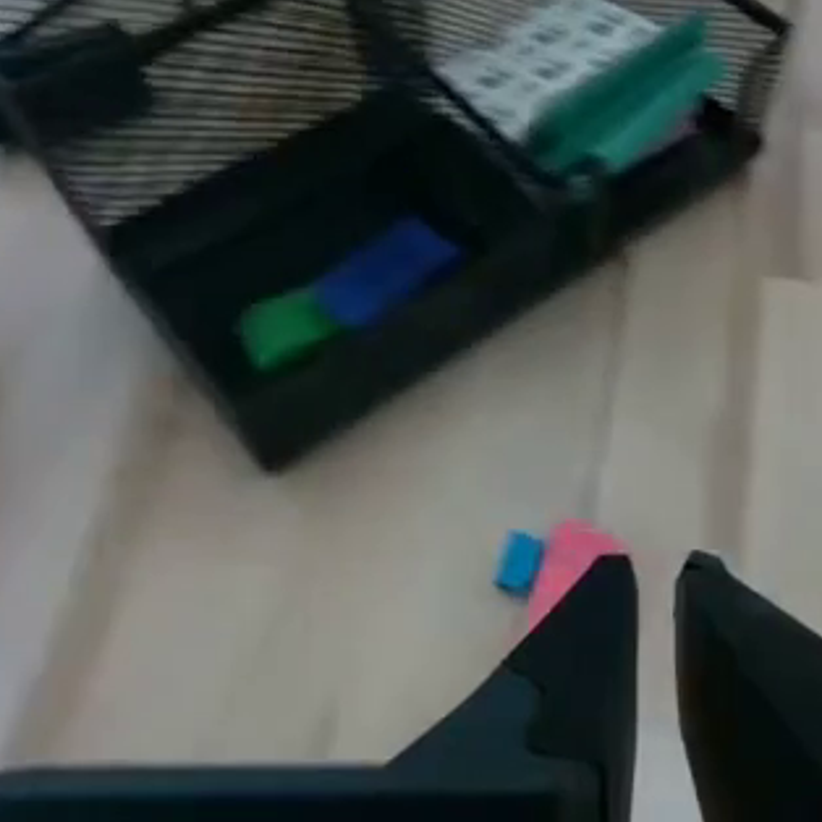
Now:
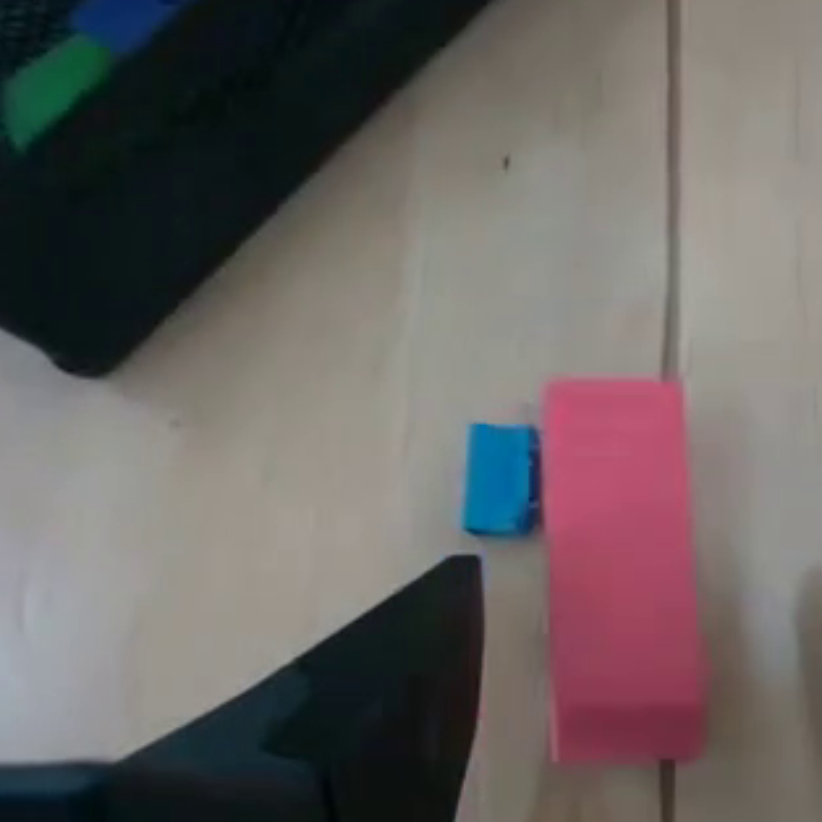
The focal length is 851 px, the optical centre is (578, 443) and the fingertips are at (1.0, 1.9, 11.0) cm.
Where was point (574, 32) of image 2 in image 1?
[559, 342]
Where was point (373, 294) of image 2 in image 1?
[434, 457]
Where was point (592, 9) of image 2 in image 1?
[571, 332]
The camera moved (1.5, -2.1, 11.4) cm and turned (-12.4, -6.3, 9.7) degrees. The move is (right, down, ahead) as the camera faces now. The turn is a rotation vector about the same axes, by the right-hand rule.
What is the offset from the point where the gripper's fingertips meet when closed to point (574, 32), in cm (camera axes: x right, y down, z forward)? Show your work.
Same point in image 1: (559, 342)
Lens distortion: small
Corrected for the turn = (559, 342) rotated by (12.4, 6.3, -9.7) degrees = (620, 144)
Shift in y = 144 - 32 = 112 px
Pixels from centre = 144 - 443 = -299 px
Depth = (focal length * move down - pixels from centre * move ahead) / shift = (851 * (-2.1) - (-299) * 11.4) / 112 = (-1787.1 - (-3408.6)) / 112 = 1621.5 / 112 = 14.5 cm
Right of the camera = (x - centre x) * depth / focal length = (574 - 578) * 14.5 / 851 = -0.1 cm
Down from the camera = (y - centre y) * depth / focal length = (32 - 443) * 14.5 / 851 = -7.0 cm
Offset = (right, down, depth) - fingertips = (-0.1, -7.0, 14.5) - (1.0, 1.9, 11.0) = (-1.1, -8.9, 3.5) cm
Between the fingers? no
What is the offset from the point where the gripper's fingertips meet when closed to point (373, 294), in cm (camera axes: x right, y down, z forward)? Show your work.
Same point in image 1: (434, 457)
Lens distortion: small
Corrected for the turn = (434, 457) rotated by (12.4, 6.3, -9.7) degrees = (516, 289)
Shift in x = 516 - 373 = 143 px
Pixels from centre = 516 - 578 = -62 px
Depth = (focal length * move right - pixels from centre * move ahead) / shift = (851 * 1.5 - (-62) * 11.4) / 143 = (1276.5 - (-706.8)) / 143 = 1983.3 / 143 = 13.9 cm
Right of the camera = (x - centre x) * depth / focal length = (373 - 578) * 13.9 / 851 = -3.3 cm
Down from the camera = (y - centre y) * depth / focal length = (294 - 443) * 13.9 / 851 = -2.4 cm
Offset = (right, down, depth) - fingertips = (-3.3, -2.4, 13.9) - (1.0, 1.9, 11.0) = (-4.3, -4.3, 2.9) cm
Between the fingers? no
